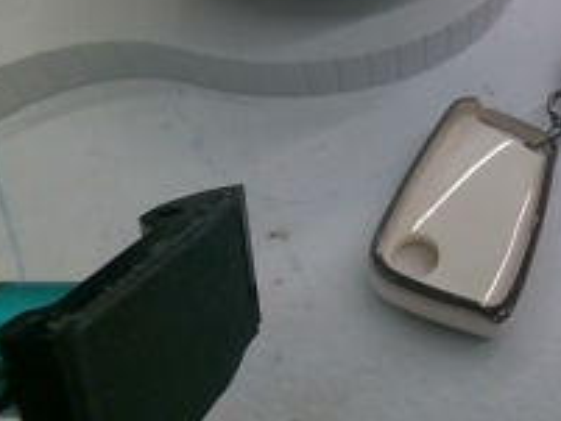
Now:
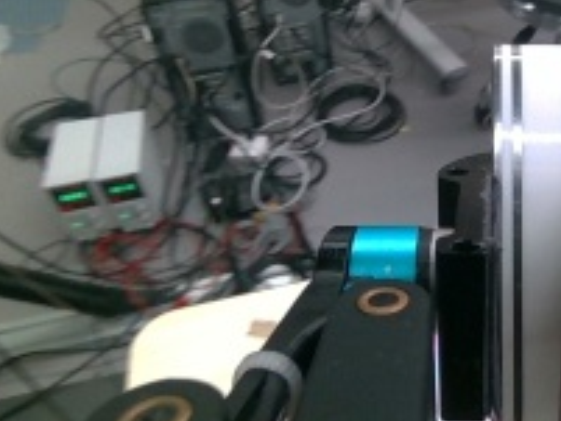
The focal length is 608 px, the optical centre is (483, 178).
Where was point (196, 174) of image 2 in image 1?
out of view
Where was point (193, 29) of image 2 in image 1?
out of view
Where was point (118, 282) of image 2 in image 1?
out of view
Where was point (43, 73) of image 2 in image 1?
out of view
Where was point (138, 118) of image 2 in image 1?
out of view
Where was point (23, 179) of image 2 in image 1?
out of view
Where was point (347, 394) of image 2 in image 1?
on the gripper
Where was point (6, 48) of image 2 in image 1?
out of view
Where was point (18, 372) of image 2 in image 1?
out of view
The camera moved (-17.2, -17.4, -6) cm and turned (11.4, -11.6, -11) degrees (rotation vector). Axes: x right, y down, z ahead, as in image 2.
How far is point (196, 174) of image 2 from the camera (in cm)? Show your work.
Same point in image 1: out of view, so can't triangulate
Estimated depth ≈ 133.3 cm
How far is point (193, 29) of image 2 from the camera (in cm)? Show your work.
Same point in image 1: out of view, so can't triangulate
Estimated depth ≈ 126.9 cm
